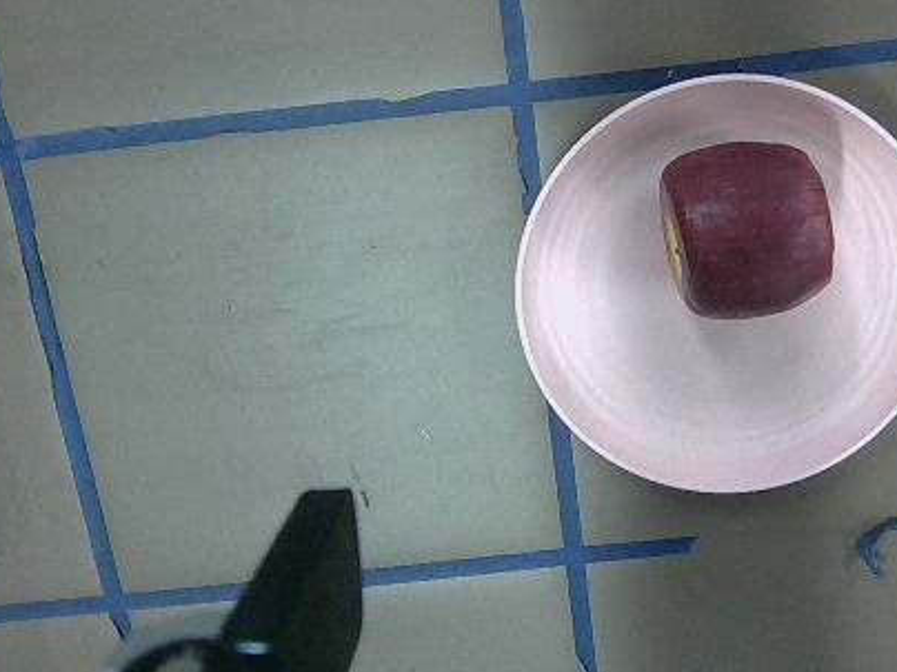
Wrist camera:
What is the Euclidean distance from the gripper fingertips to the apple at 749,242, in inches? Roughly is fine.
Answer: Roughly 10 in
